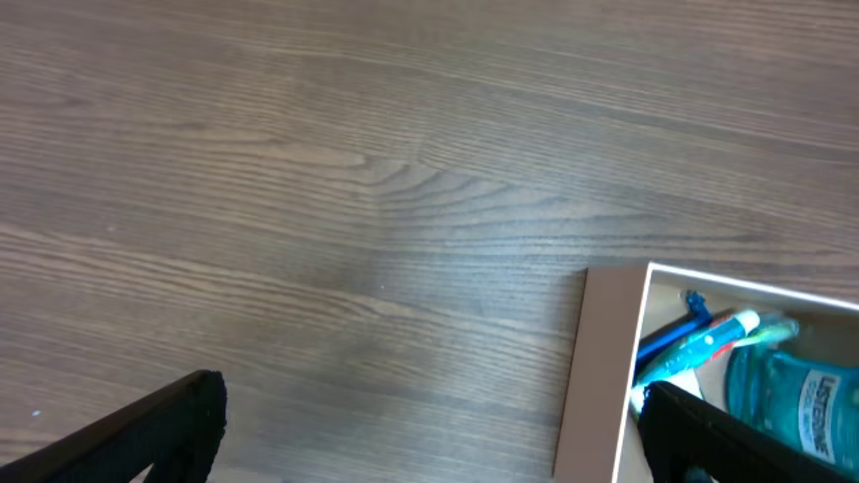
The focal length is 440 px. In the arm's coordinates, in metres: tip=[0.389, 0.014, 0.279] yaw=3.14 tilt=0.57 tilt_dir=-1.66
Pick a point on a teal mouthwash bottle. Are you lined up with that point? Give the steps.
Teal mouthwash bottle: pixel (792, 395)
Where the gripper would land: (410, 318)
Offset right in the image ≈ 0.280 m
Offset up in the image ≈ -0.051 m
Image right, in the arm's axes = (cos(yaw), sin(yaw)) = (cos(3.14), sin(3.14)) = (-1.000, 0.002)
Image up, in the arm's axes = (-sin(yaw), cos(yaw)) = (-0.002, -1.000)
Move = offset right · image right + offset up · image up = 0.280 · (-1.000, 0.002) + (-0.051) · (-0.002, -1.000) = (-0.280, 0.052) m
Target = tip + move = (0.389, 0.014) + (-0.280, 0.052) = (0.109, 0.066) m
Distance to move = √((-0.280)² + 0.052²) = 0.285 m
Lined up (within 0.02 m)? 0.285 ≥ 0.02, so no
